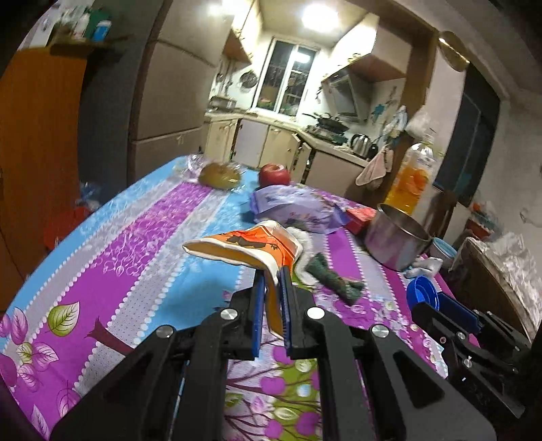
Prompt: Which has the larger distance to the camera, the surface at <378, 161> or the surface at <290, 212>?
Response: The surface at <378, 161>, it's more distant.

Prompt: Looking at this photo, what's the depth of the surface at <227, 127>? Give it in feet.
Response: Depth: 6.1 ft.

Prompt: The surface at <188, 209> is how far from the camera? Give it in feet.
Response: 1.2 ft from the camera.

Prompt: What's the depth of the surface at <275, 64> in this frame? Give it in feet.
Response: I'd estimate 8.7 ft.

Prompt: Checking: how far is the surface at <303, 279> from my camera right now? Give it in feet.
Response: It's roughly 0.9 ft from the lens.

